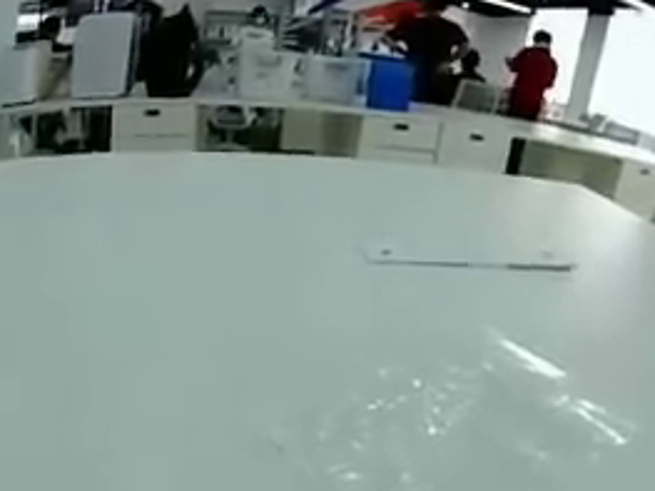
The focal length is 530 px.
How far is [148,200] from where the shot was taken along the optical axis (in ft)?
2.57

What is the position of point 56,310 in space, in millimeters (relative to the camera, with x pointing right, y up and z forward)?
(-258, -47, 446)

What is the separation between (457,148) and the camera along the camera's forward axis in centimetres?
272.2

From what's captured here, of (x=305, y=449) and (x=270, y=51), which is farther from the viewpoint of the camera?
(x=270, y=51)

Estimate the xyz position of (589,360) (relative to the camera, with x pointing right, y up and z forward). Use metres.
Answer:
(0.240, -0.103, 0.435)

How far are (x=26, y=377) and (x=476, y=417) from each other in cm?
34.3

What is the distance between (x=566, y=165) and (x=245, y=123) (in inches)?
110.42

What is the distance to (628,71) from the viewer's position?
5.23 m

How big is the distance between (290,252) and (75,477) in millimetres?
384

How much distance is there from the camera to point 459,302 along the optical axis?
0.53 metres

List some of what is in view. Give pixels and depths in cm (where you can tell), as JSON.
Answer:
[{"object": "crinkled clear plastic zip bag", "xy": [457, 437]}, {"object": "flat strip", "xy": [469, 257], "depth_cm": 66.1}]

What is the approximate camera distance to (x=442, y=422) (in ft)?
1.11

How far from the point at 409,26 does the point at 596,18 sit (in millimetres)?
3257

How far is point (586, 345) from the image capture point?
464mm

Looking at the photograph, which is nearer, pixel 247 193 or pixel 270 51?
pixel 247 193

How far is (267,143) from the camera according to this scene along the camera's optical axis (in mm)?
4938

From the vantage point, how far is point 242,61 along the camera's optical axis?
237.9 centimetres
